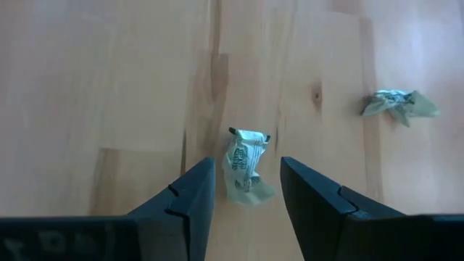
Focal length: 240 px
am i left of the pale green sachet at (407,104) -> yep
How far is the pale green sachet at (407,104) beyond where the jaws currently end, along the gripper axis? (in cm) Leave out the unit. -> 5.7
